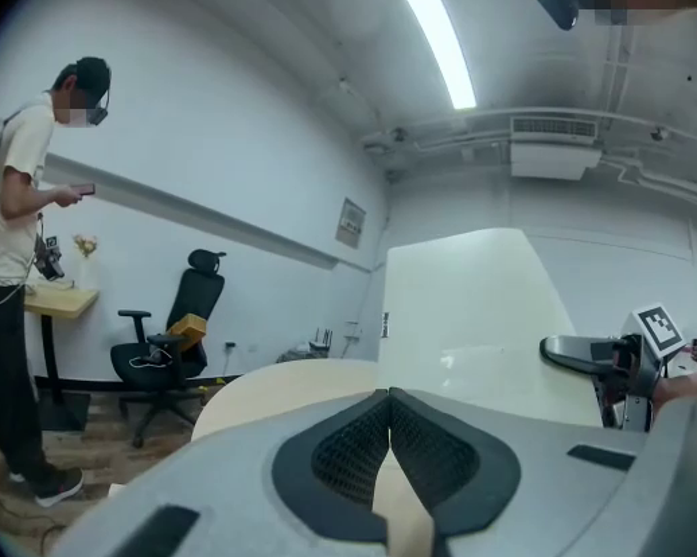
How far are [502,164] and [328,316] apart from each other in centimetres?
305.1

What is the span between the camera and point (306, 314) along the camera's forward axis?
2.275 metres

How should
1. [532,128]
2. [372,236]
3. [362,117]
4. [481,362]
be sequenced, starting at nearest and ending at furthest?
[481,362] → [532,128] → [362,117] → [372,236]

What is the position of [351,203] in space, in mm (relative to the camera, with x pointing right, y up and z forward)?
(29, 938, 2484)

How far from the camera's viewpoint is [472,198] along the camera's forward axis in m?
2.246

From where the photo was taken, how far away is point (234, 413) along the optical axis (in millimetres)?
389

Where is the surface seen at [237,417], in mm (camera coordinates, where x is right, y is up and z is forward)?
(-258, -303, 378)

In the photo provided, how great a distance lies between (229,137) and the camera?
1.356 meters

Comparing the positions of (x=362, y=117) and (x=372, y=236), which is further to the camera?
(x=372, y=236)

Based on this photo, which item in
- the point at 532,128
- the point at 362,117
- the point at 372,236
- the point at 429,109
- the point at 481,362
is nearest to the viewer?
the point at 481,362

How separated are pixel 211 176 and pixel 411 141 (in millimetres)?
2120

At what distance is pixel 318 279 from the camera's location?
2.361 metres

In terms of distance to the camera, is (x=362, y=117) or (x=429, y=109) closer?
(x=429, y=109)

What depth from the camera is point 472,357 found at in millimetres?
188

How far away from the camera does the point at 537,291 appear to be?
191mm

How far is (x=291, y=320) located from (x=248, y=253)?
829 millimetres

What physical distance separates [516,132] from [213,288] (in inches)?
113.16

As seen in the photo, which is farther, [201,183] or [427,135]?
[427,135]

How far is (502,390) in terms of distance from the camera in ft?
0.494

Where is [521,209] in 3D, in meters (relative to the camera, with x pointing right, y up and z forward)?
(2.034, 0.876, 1.853)

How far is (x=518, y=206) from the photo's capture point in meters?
1.876

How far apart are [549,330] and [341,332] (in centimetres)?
260.1

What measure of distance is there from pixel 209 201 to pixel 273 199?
0.555 m
